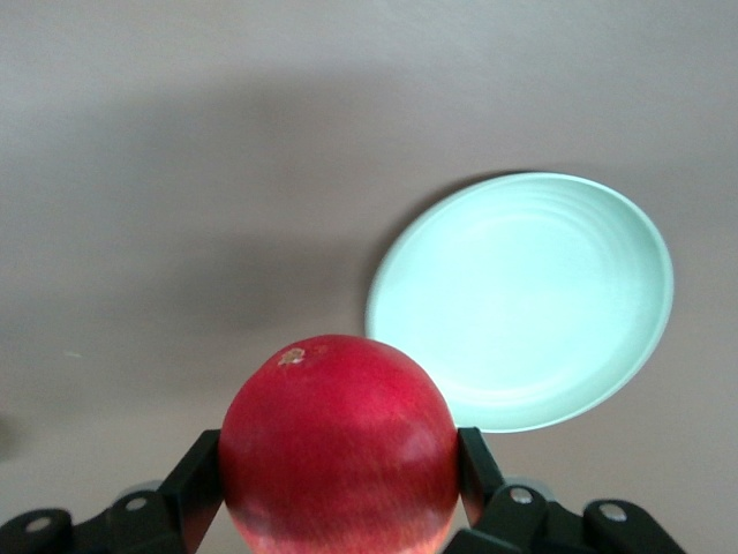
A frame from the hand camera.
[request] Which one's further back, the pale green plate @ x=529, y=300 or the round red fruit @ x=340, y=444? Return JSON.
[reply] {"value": "pale green plate"}
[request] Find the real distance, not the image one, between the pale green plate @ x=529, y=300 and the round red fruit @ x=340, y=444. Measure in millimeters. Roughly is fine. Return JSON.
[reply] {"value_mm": 264}
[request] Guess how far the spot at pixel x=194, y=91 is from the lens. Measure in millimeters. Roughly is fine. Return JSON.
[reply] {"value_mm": 283}
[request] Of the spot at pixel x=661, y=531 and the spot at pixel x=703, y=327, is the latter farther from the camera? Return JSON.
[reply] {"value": true}
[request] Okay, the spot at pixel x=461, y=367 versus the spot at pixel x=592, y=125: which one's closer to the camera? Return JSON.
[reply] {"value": "spot at pixel x=592, y=125"}
